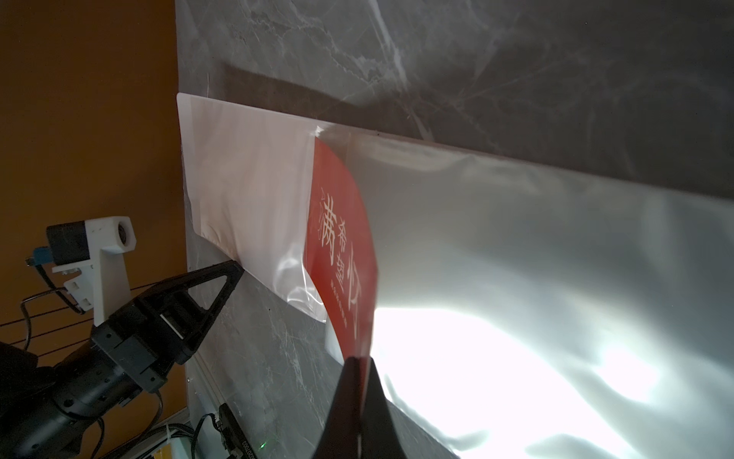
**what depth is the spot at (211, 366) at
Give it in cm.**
About 47.7 centimeters.

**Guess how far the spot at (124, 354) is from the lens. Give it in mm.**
About 196 millimeters.

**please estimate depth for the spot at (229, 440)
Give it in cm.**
About 42.7 centimeters.

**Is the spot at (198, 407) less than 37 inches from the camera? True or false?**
True.

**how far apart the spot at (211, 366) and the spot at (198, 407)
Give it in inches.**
About 7.4 inches.

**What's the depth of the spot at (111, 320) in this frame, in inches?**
About 7.7 inches.

